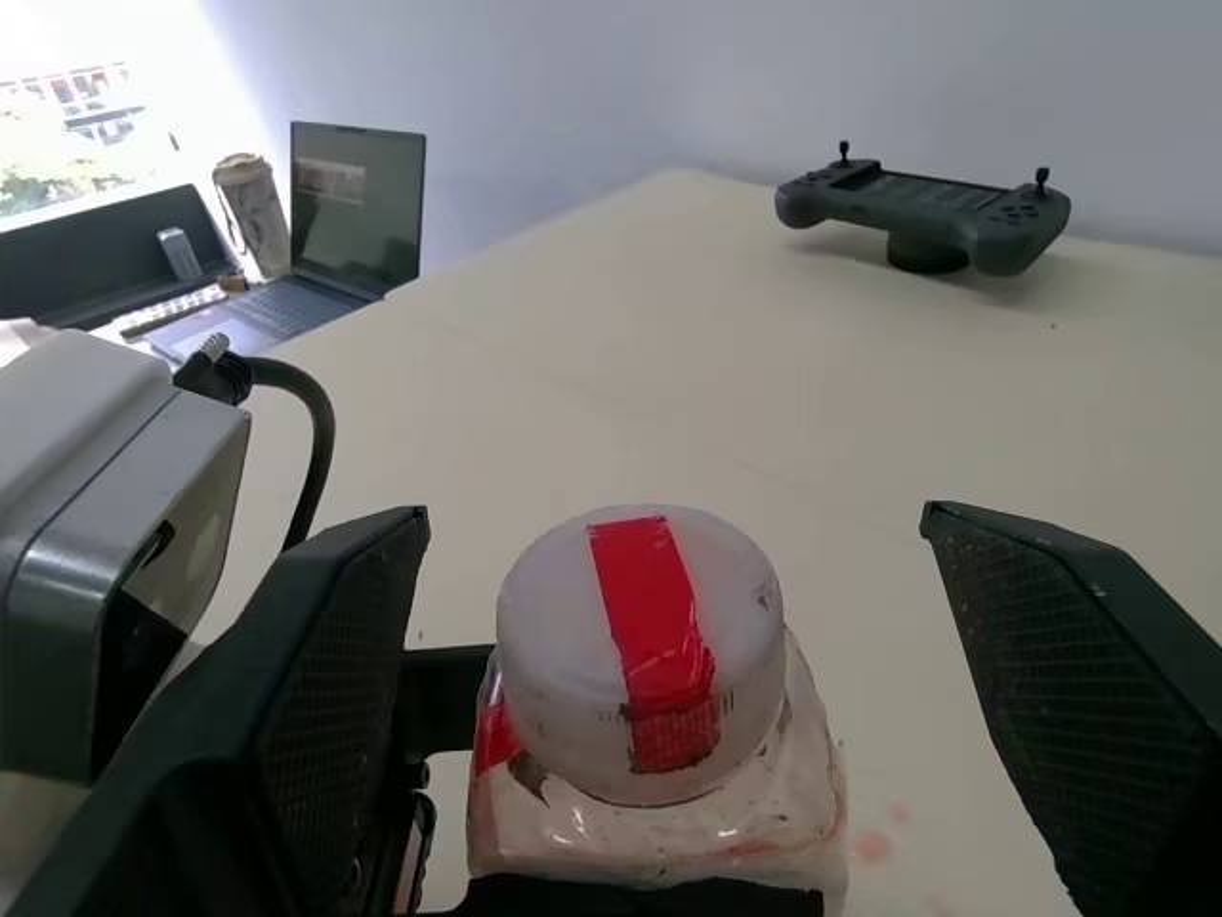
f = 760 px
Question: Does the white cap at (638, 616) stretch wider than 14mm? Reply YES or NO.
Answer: YES

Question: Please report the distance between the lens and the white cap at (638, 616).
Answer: Looking through the camera, the white cap at (638, 616) is about 8.9cm away.

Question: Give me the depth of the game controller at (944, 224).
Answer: In this image, the depth of the game controller at (944, 224) is roughly 53.0cm.

